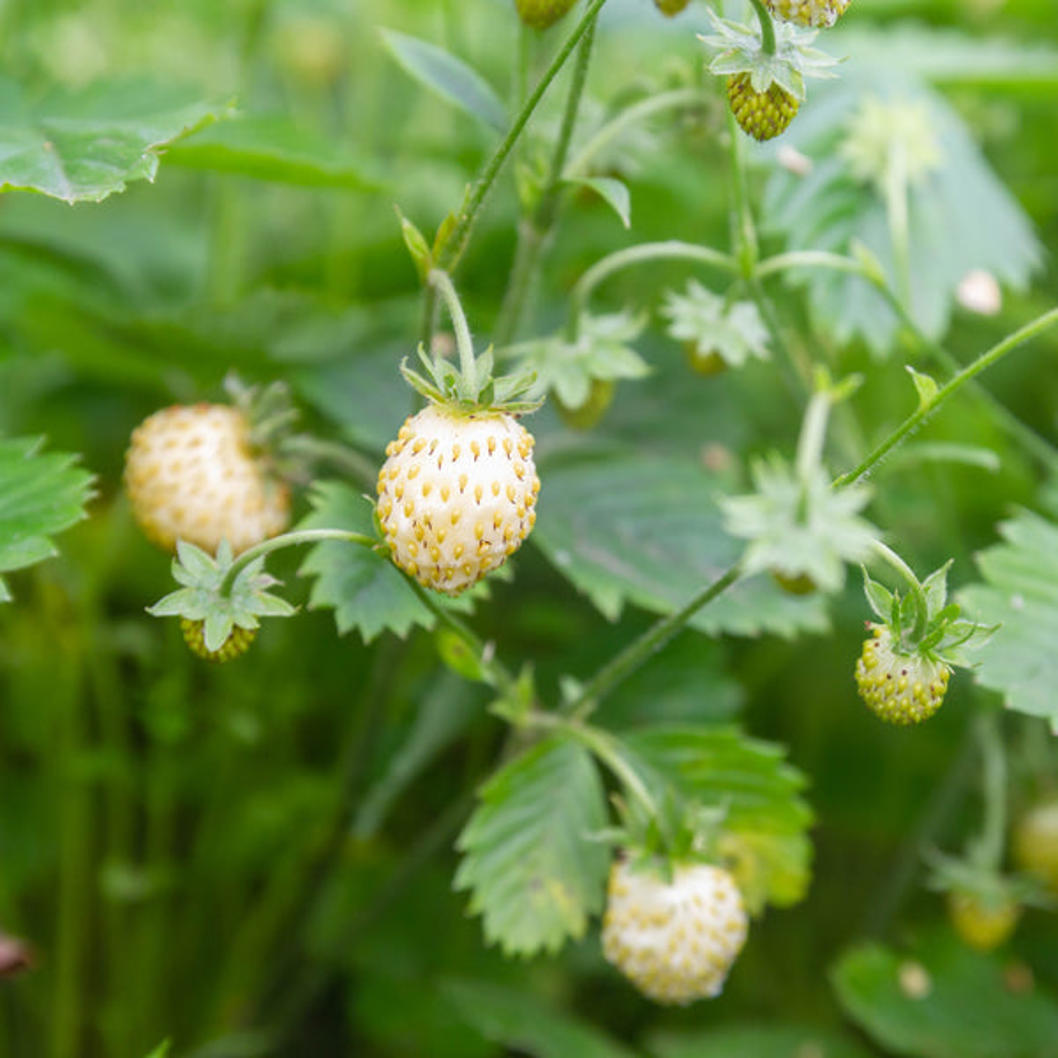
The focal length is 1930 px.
Q: Estimate how far from the lens the unripe green strawberry at [457, 494] is. Answer in mm.
A: 153 mm
Q: Could you tell me the width of the unripe green strawberry at [457, 494] in mm?
A: 13 mm
Q: How wide does the green leaf at [655, 542] measure in mm?
A: 19 mm
Q: Tell me the distance from the viewpoint to the green stem with hairs at [646, 646]. Answer in mm.
A: 171 mm
Q: I'm about to grab the green calyx at [219, 598]. How wide is it in mm?
A: 10 mm
